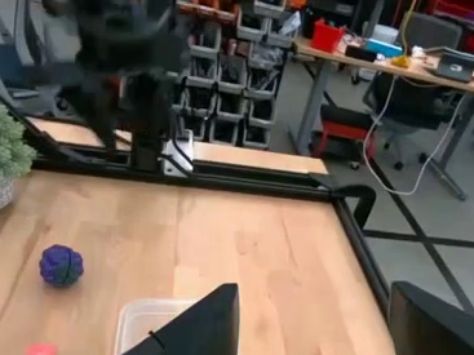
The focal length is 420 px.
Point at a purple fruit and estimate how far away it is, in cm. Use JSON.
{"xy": [60, 263], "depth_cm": 49.7}
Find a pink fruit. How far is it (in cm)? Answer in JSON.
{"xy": [40, 354], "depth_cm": 41.8}
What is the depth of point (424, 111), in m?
3.00
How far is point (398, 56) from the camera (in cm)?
254.0
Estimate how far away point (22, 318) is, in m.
0.47
